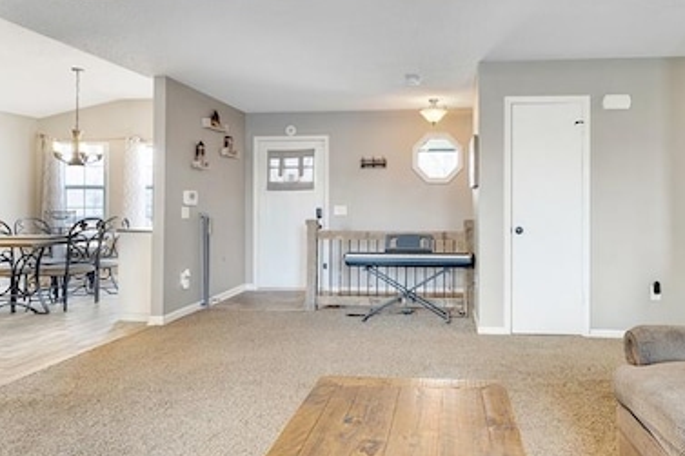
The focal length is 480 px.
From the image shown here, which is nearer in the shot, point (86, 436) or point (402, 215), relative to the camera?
point (86, 436)

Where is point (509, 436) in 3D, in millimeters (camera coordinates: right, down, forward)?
(550, 673, 1532)

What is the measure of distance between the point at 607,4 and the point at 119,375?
4.09m

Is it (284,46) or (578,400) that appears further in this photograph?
(284,46)

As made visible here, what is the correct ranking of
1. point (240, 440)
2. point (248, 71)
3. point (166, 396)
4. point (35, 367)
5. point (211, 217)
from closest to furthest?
point (240, 440), point (166, 396), point (35, 367), point (248, 71), point (211, 217)

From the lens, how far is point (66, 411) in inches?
118

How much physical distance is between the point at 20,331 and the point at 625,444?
515 centimetres

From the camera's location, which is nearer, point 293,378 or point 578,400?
point 578,400

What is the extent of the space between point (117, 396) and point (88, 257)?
419cm

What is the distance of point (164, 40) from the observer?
387 cm

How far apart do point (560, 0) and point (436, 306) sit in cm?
345

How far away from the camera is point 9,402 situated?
10.4ft

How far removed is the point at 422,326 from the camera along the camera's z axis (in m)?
4.67

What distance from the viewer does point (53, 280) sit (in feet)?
21.6

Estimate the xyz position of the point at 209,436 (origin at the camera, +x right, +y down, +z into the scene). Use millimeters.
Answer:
(-639, 1041, 2569)

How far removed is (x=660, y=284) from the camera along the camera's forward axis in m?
3.95

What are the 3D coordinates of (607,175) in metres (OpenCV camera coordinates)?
(2.39, -0.47, 4.01)

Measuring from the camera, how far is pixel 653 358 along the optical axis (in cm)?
200

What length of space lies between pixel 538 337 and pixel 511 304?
0.36m

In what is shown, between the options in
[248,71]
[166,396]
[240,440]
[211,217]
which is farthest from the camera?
[211,217]

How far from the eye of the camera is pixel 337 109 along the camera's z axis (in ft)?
21.5

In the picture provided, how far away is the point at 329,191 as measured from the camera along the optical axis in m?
6.75

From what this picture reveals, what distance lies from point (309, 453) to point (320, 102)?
16.9 ft
